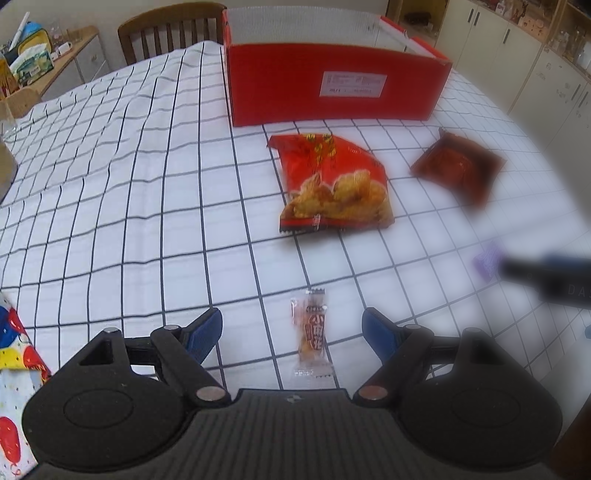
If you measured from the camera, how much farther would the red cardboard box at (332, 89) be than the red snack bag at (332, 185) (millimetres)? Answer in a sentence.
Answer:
The red cardboard box at (332, 89) is farther by 80 mm.
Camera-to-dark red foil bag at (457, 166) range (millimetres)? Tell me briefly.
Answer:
Somewhere near 241 mm.
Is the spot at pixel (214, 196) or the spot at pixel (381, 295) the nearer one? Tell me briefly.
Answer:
Should be the spot at pixel (381, 295).
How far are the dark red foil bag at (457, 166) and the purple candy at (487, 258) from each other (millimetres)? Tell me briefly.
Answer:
approx 99 mm
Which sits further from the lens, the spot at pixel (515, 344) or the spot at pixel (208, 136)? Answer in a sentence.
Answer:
The spot at pixel (208, 136) is farther.
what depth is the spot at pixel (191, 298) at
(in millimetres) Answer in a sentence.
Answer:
The depth is 199 mm.
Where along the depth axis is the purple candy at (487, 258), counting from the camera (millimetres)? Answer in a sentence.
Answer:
That's 227 mm.
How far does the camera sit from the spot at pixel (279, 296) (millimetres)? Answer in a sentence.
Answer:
The spot at pixel (279, 296) sits about 205 mm away.
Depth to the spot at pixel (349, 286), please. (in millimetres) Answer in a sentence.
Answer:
I'd estimate 213 mm.
